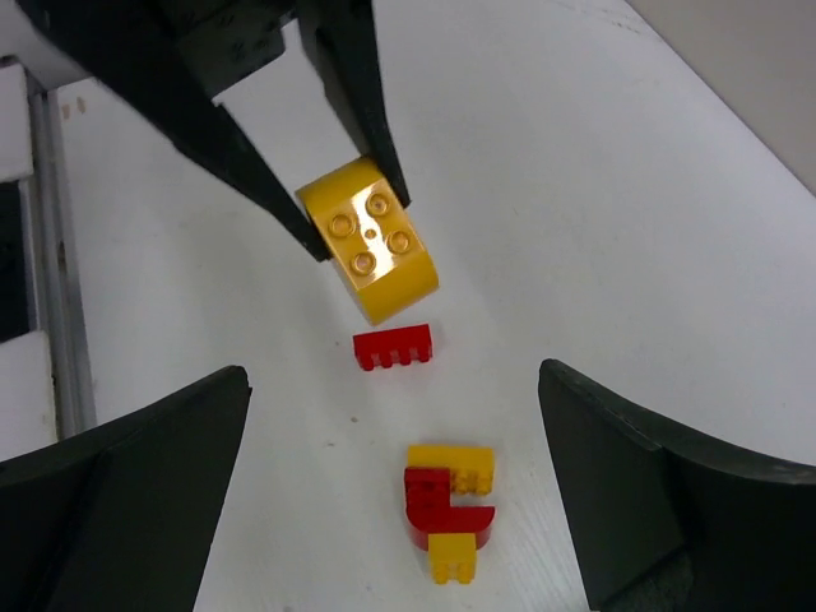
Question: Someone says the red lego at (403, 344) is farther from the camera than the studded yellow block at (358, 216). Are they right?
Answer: yes

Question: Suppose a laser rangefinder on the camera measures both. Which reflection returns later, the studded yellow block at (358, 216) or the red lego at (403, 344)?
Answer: the red lego

